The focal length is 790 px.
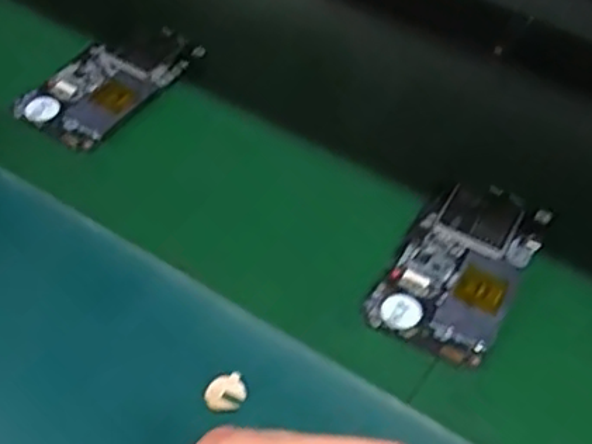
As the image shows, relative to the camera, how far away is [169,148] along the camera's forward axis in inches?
21.44

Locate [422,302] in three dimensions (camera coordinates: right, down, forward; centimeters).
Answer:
(6.6, 4.2, 40.9)

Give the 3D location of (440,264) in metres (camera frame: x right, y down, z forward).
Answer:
(0.078, 0.023, 0.426)

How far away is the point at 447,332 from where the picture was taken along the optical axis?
398 millimetres

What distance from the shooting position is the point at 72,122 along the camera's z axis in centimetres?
48.1

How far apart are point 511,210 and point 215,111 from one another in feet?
0.705

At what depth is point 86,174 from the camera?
0.524 metres

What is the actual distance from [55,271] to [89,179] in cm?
15.9

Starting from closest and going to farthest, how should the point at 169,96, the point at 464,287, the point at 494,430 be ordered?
the point at 494,430 < the point at 464,287 < the point at 169,96

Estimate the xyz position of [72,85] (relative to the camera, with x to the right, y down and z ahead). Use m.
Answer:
(-0.144, -0.088, 0.504)

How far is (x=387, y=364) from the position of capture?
38.7cm

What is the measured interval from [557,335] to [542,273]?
0.040 metres

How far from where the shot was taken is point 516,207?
18.13 inches

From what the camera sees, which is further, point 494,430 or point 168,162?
point 168,162

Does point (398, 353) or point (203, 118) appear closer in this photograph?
point (398, 353)

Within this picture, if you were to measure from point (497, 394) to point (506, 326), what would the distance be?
0.126 feet

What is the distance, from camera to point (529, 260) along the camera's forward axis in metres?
0.432

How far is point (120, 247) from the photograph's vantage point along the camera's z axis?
1.262ft

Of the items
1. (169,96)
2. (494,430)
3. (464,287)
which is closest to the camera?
(494,430)

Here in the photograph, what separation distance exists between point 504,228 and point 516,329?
0.224 feet

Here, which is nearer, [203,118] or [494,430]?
[494,430]

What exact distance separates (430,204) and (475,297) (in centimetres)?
6.6

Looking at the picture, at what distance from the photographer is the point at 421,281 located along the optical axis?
1.370ft
